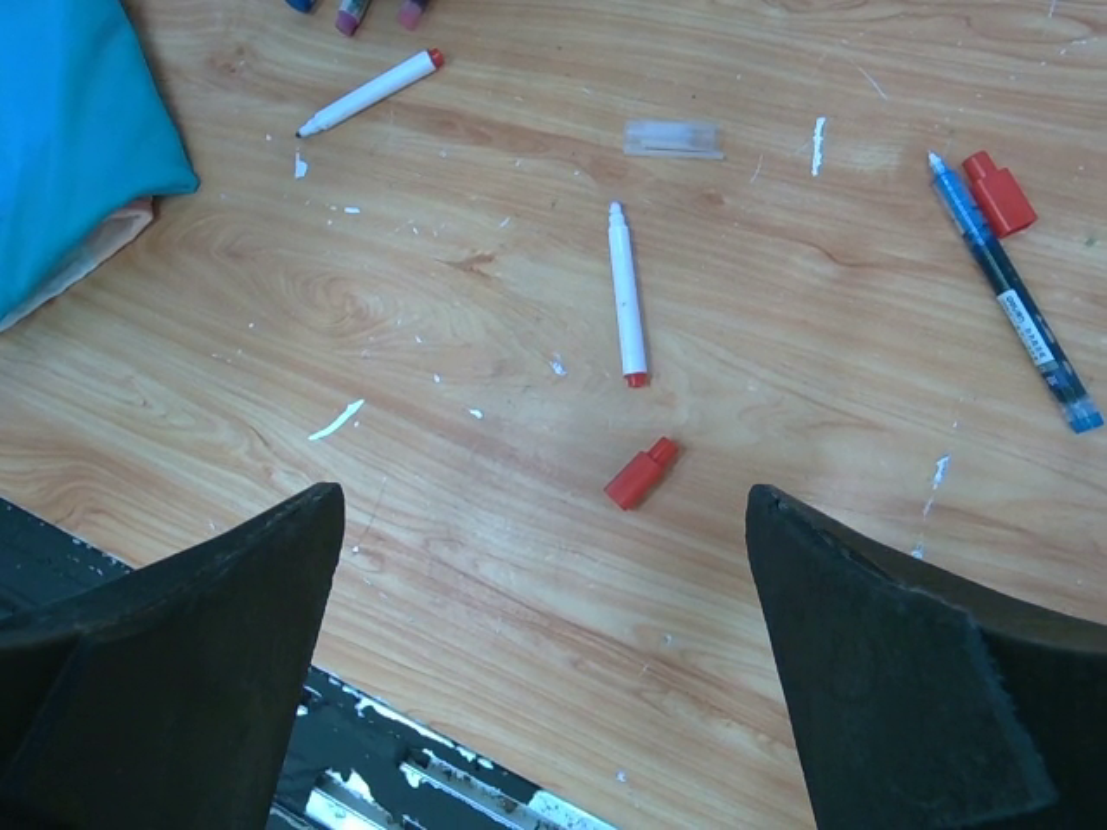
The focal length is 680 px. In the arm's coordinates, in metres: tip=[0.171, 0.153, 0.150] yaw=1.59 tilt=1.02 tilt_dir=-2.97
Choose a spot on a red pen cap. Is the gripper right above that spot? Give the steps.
Red pen cap: pixel (635, 479)
Going straight down, the gripper lands at: (610, 502)
Gap right in the image ~ 0.010 m
Gap up in the image ~ 0.009 m
Image right, in the arm's axes = (cos(yaw), sin(yaw)) = (cos(1.59), sin(1.59)) = (-0.019, 1.000)
Image up, in the arm's axes = (-sin(yaw), cos(yaw)) = (-1.000, -0.019)
Move = gap right * image right + gap up * image up = 0.010 * (-0.019, 1.000) + 0.009 * (-1.000, -0.019) = (-0.009, 0.010) m
Goal = tip + move = (0.171, 0.153) + (-0.009, 0.010) = (0.162, 0.163) m
Length of the move = sqrt((-0.009)**2 + 0.010**2) = 0.013 m
Lined up (within 0.02 m)? 0.013 < 0.02, so yes
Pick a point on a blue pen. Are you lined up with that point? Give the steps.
Blue pen: pixel (1009, 286)
Going straight down, the gripper lands at: (610, 502)
Gap right in the image ~ 0.152 m
Gap up in the image ~ 0.080 m
Image right, in the arm's axes = (cos(yaw), sin(yaw)) = (cos(1.59), sin(1.59)) = (-0.019, 1.000)
Image up, in the arm's axes = (-sin(yaw), cos(yaw)) = (-1.000, -0.019)
Move = gap right * image right + gap up * image up = 0.152 * (-0.019, 1.000) + 0.080 * (-1.000, -0.019) = (-0.083, 0.150) m
Goal = tip + move = (0.171, 0.153) + (-0.083, 0.150) = (0.088, 0.303) m
Length of the move = sqrt((-0.083)**2 + 0.150**2) = 0.171 m
Lined up (within 0.02 m)? 0.171 >= 0.02, so no
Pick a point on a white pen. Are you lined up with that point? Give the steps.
White pen: pixel (421, 64)
Going straight down, the gripper lands at: (610, 502)
Gap right in the image ~ -0.092 m
Gap up in the image ~ 0.213 m
Image right, in the arm's axes = (cos(yaw), sin(yaw)) = (cos(1.59), sin(1.59)) = (-0.019, 1.000)
Image up, in the arm's axes = (-sin(yaw), cos(yaw)) = (-1.000, -0.019)
Move = gap right * image right + gap up * image up = -0.092 * (-0.019, 1.000) + 0.213 * (-1.000, -0.019) = (-0.211, -0.096) m
Goal = tip + move = (0.171, 0.153) + (-0.211, -0.096) = (-0.040, 0.057) m
Length of the move = sqrt((-0.211)**2 + (-0.096)**2) = 0.232 m
Lined up (within 0.02 m)? 0.232 >= 0.02, so no
